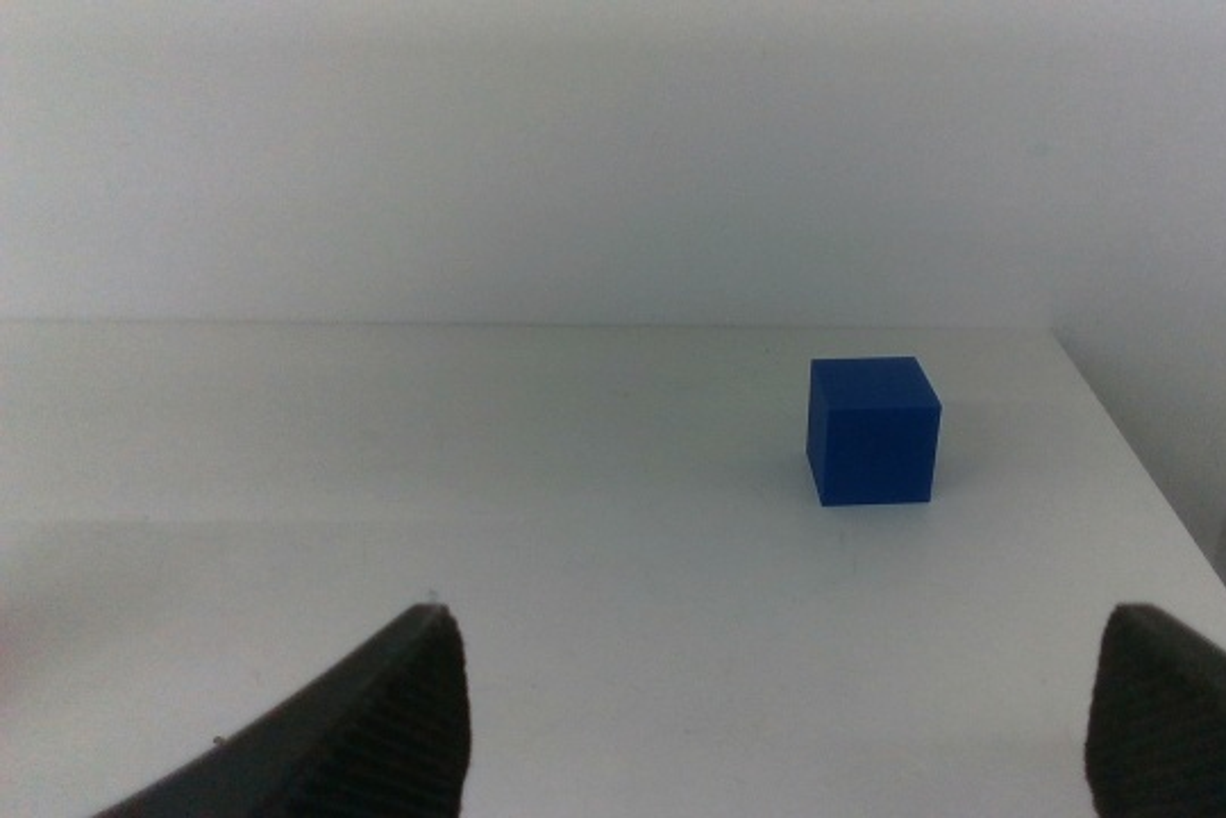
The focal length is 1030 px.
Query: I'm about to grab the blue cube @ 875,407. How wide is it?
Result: 5.7 cm
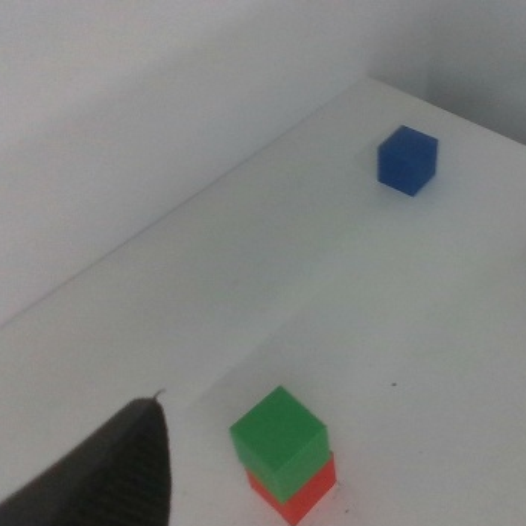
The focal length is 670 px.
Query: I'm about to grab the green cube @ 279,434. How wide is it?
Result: 6.6 cm
